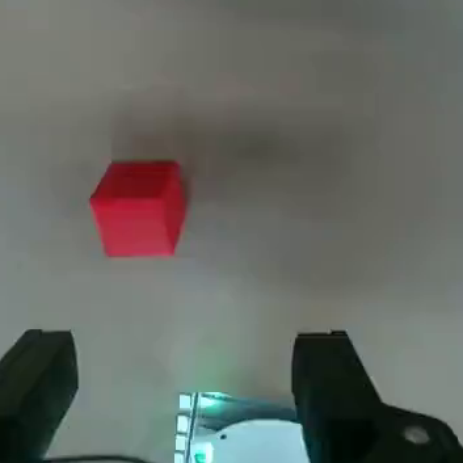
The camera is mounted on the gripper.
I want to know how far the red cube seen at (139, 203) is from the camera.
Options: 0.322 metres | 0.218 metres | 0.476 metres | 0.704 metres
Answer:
0.322 metres
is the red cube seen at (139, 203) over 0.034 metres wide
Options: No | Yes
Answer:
Yes
